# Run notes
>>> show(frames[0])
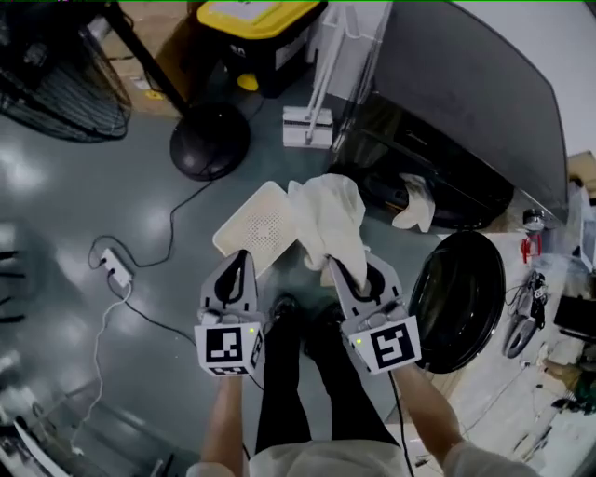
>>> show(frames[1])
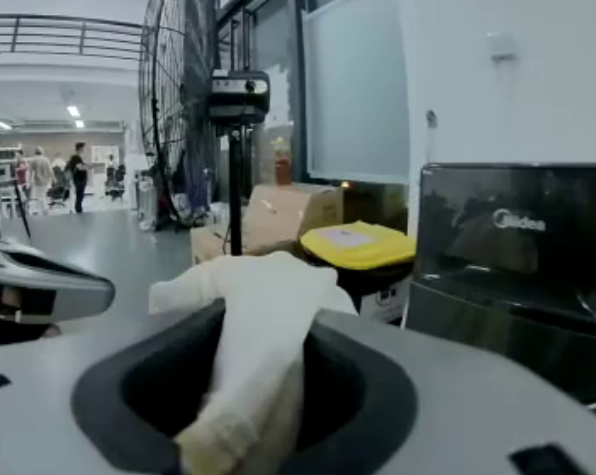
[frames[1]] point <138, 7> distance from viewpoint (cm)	320
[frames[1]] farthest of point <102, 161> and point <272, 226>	point <102, 161>
